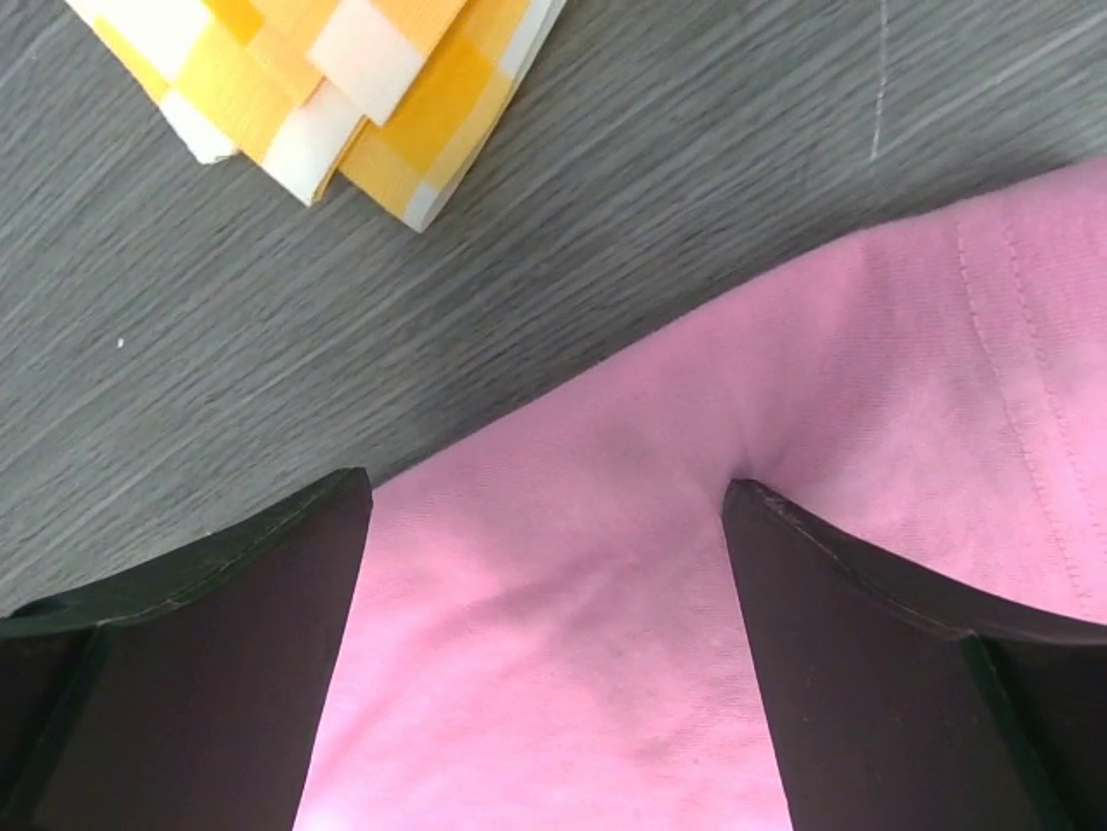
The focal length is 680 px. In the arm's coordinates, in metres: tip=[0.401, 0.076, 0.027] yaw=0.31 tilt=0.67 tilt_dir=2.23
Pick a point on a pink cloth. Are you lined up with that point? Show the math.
Pink cloth: at (543, 670)
Spot straight below the gripper: (558, 478)
Gap right in the picture ≈ -0.004 m
Gap up in the picture ≈ -0.054 m
Picture right, in the arm's axes = (cos(yaw), sin(yaw)) = (cos(0.31), sin(0.31)) = (0.952, 0.305)
Picture up, in the arm's axes = (-sin(yaw), cos(yaw)) = (-0.305, 0.952)
Move = gap right × picture right + gap up × picture up = -0.004 × (0.952, 0.305) + (-0.054) × (-0.305, 0.952) = (0.013, -0.053) m
Target = tip + move = (0.401, 0.076) + (0.013, -0.053) = (0.414, 0.023) m
Distance to move = √(0.013² + (-0.053)²) = 0.055 m
Lined up (within 0.02 m)? 0.055 ≥ 0.02, so no
